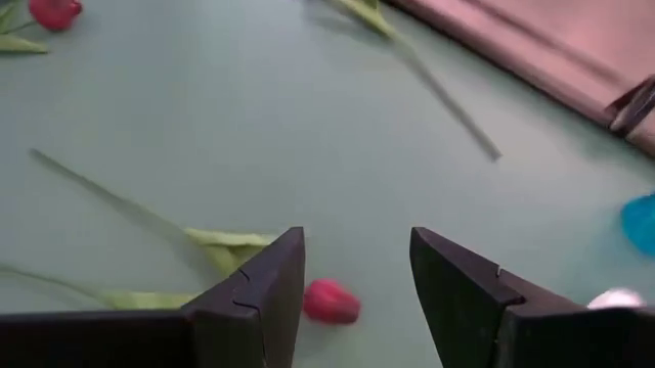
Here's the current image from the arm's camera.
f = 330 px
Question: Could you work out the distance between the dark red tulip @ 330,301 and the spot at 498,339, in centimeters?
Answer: It comes to 20 cm.

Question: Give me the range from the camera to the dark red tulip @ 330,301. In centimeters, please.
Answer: Depth: 25 cm.

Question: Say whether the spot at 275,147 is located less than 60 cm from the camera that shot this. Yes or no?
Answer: yes

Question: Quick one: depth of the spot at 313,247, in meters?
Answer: It's 0.30 m away.

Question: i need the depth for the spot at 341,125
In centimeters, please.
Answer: Roughly 35 cm from the viewpoint.

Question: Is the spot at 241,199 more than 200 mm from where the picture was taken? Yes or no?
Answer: yes

